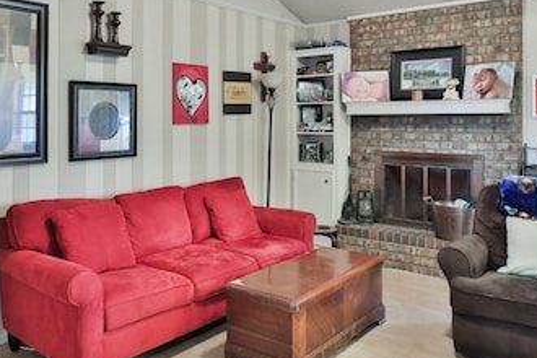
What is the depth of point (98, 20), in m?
3.77
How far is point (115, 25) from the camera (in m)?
3.84
